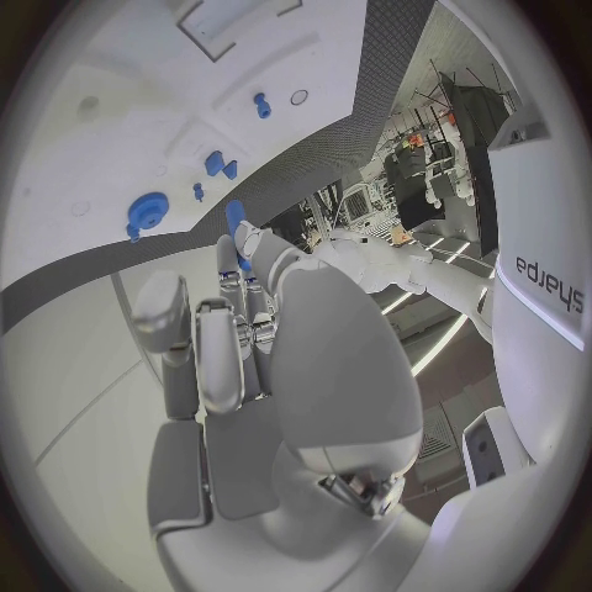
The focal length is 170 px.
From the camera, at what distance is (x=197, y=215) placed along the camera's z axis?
0.312 m

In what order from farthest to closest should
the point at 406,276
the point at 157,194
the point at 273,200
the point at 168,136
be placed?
the point at 273,200, the point at 406,276, the point at 157,194, the point at 168,136

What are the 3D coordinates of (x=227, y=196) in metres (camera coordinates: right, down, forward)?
(-0.132, -0.167, 0.314)

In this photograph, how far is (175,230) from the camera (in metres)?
0.306

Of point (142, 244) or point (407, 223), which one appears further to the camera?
point (407, 223)

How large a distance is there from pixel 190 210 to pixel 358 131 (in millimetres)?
368

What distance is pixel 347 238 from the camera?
1.057 feet

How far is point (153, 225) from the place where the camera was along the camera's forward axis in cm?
19.6

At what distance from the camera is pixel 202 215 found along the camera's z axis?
325mm

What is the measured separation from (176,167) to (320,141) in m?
0.255

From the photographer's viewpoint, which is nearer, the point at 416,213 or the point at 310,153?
the point at 310,153

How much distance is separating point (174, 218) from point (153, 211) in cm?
9.6

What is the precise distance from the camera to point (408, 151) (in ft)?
3.524

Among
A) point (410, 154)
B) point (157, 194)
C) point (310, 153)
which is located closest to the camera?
point (157, 194)

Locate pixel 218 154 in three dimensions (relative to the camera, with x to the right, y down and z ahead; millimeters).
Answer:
(-90, -143, 171)

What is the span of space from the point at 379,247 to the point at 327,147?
21.1 centimetres

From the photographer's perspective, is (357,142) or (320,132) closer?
(320,132)

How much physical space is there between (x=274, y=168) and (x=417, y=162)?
1686mm

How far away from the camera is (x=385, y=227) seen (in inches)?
107.75

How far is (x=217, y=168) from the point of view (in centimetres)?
17.5

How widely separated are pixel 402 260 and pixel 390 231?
3.001m

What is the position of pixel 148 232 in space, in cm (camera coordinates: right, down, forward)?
(-26.7, -9.5, 23.9)

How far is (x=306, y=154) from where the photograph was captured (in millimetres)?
301
